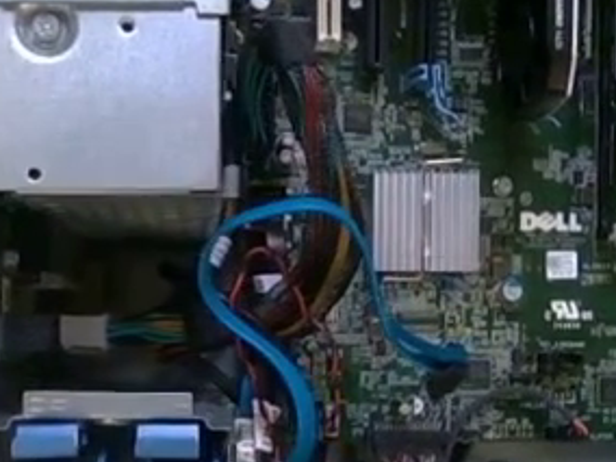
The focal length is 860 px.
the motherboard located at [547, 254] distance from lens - 0.373 m
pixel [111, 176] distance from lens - 0.211 m
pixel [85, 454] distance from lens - 0.218 m
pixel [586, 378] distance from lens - 0.372 m
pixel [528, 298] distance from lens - 0.371 m
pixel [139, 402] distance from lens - 0.215 m
